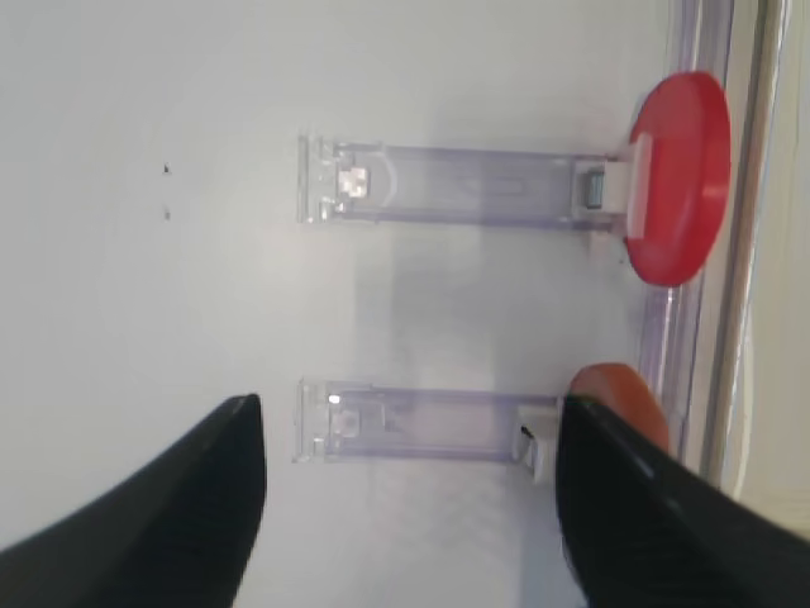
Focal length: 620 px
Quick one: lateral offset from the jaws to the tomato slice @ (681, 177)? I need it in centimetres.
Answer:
10.0 centimetres to the right
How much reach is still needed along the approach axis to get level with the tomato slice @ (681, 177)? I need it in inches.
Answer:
4.7 inches
